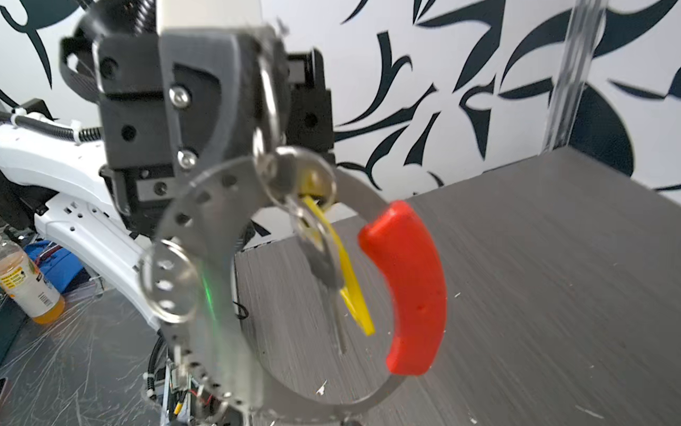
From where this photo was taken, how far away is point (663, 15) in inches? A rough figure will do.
26 inches.
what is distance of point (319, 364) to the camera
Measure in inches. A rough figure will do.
20 inches.
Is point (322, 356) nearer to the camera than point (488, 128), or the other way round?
Point (322, 356).
